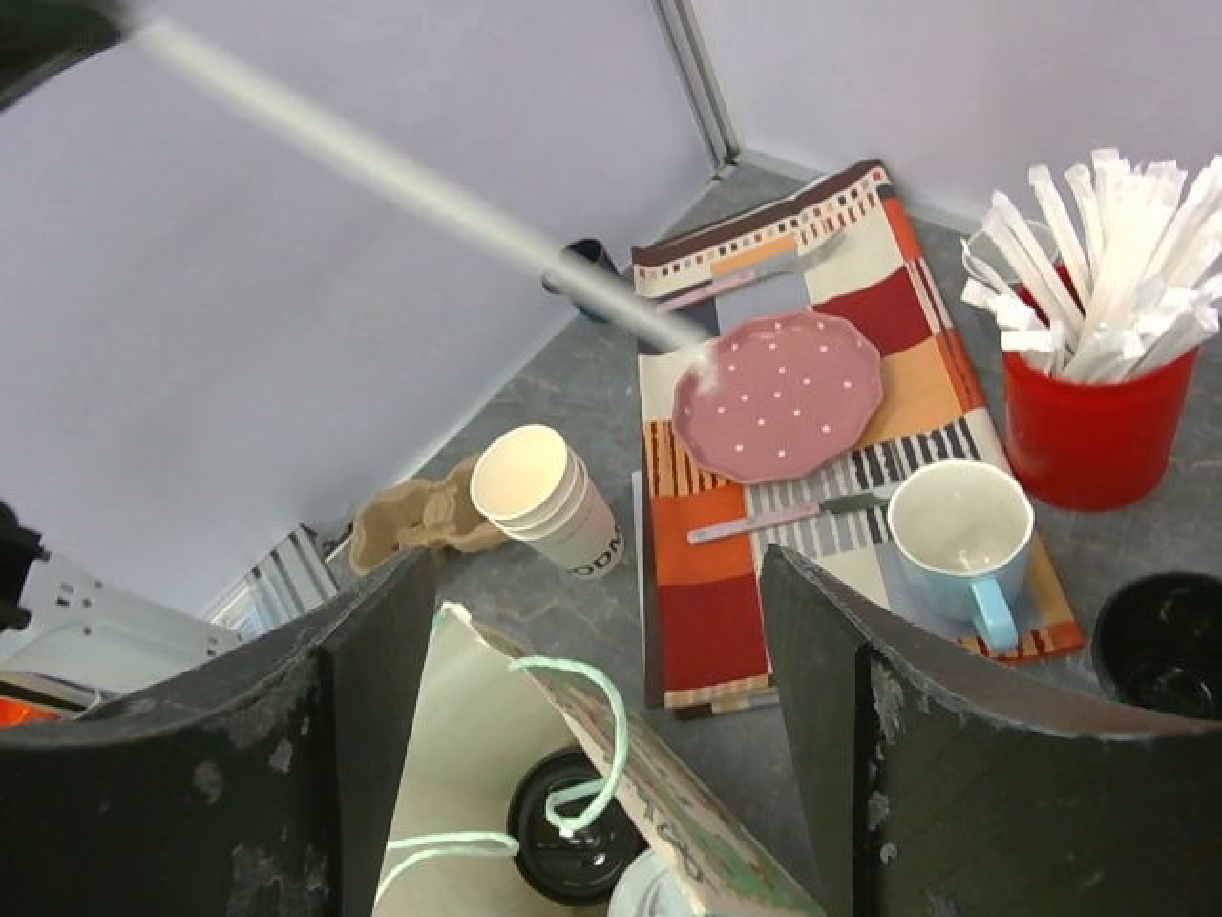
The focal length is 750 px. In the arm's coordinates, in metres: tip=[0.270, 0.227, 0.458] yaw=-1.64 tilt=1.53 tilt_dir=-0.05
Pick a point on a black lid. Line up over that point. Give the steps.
Black lid: pixel (579, 868)
Where the gripper would land: (878, 880)
Offset right in the picture: about -0.155 m
Offset up in the picture: about 0.002 m
Picture right, in the arm's axes = (cos(yaw), sin(yaw)) = (cos(-1.64), sin(-1.64)) = (-0.069, -0.998)
Picture up, in the arm's axes = (-sin(yaw), cos(yaw)) = (0.998, -0.069)
Move = offset right * picture right + offset up * picture up = -0.155 * (-0.069, -0.998) + 0.002 * (0.998, -0.069) = (0.013, 0.155) m
New position = tip + move = (0.270, 0.227) + (0.013, 0.155) = (0.283, 0.382) m
Length of the move = sqrt(0.013^2 + 0.155^2) = 0.156 m
Lined up before moving (within 0.02 m)? 0.156 >= 0.02, so no
